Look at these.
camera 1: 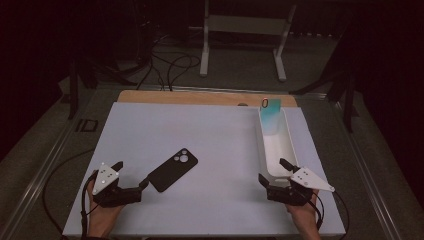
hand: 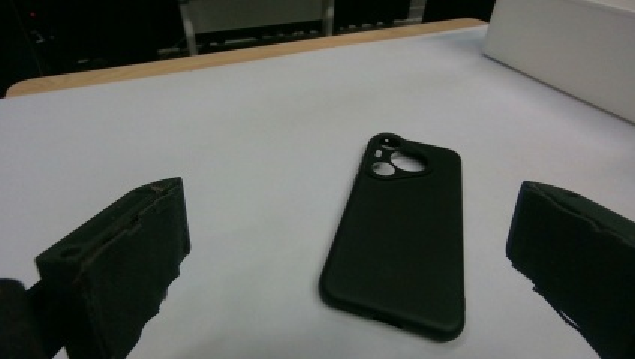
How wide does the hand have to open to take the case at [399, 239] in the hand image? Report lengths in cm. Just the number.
7.6
